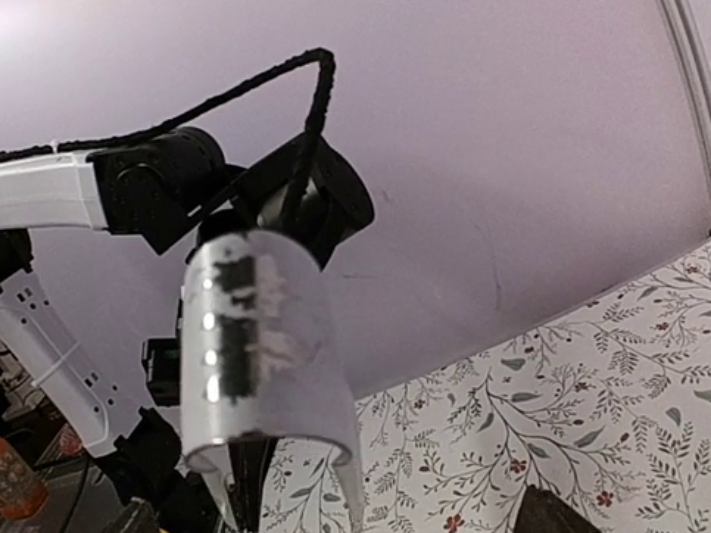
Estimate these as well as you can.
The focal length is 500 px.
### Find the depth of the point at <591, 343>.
49.2 centimeters

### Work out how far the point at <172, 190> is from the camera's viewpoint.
28.9 centimeters

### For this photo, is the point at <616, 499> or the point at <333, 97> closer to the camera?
the point at <616, 499>

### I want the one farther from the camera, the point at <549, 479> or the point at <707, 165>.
the point at <707, 165>

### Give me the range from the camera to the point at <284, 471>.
53.7 centimeters

